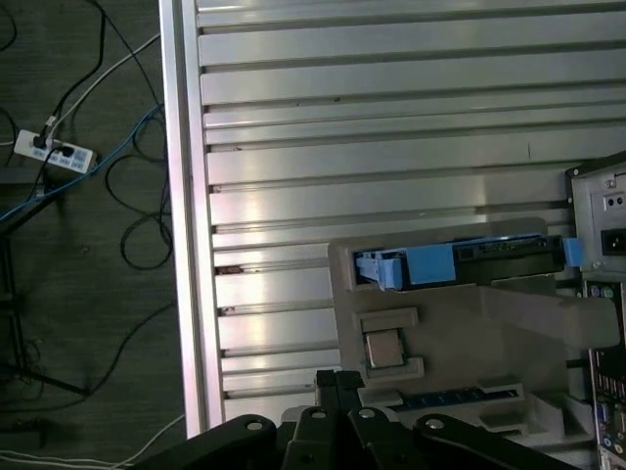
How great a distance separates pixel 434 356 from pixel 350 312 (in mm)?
91

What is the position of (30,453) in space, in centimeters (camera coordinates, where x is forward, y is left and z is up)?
(116.3, 84.7, -64.8)

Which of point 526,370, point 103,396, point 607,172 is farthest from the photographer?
point 103,396

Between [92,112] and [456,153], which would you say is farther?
[92,112]

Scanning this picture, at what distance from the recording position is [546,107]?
15.51 inches

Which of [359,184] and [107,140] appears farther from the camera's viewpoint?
[107,140]

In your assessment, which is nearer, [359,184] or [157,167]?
[359,184]

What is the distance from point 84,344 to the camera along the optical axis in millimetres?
1186

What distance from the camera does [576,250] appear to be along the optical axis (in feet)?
0.712

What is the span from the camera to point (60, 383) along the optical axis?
1.146 metres

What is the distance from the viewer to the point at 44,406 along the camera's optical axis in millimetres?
1174

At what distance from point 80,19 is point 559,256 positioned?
60.36 inches

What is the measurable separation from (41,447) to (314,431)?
145.3 cm

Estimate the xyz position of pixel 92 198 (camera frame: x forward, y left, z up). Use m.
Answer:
(1.206, 0.683, 0.129)

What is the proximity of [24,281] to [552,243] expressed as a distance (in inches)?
55.43

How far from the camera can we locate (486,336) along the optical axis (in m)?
0.372

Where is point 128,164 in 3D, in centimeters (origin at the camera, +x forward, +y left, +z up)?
(121.7, 57.4, 23.8)

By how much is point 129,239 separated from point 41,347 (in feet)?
1.387

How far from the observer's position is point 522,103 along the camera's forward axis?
391mm

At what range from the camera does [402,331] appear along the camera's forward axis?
368mm

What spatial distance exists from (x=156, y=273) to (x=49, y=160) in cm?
47.9

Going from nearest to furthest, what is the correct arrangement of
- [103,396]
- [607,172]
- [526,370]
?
[607,172] → [526,370] → [103,396]

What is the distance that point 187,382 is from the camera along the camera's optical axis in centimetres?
36.9
